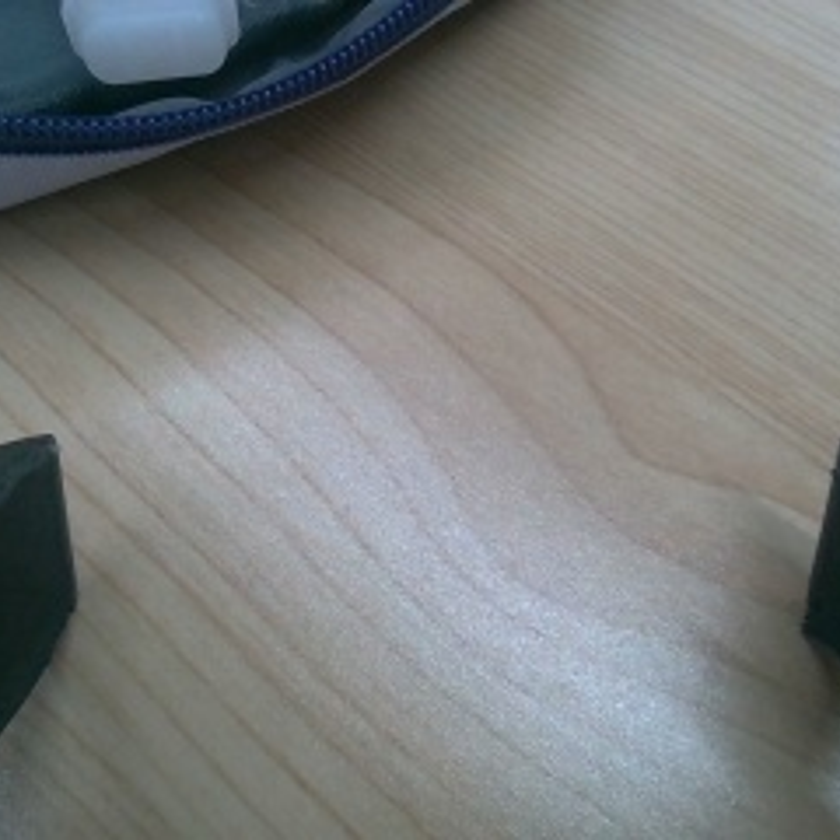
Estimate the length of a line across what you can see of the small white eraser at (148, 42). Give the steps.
Physical size ≈ 2.3 cm
Edges: (71, 42), (232, 42)
Size in the image = 232 - 71 = 161 px
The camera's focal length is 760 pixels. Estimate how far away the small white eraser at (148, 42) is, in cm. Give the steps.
Depth = focal length · physical size / size in the image = 760 · 2.3 / 161 = 10.9 cm
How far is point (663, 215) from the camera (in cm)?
12.4
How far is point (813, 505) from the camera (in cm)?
10.1
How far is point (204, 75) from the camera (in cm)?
11.2
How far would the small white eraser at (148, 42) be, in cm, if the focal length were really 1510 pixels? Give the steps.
Depth = focal length · physical size / size in the image = 1510 · 2.3 / 161 = 21.6 cm
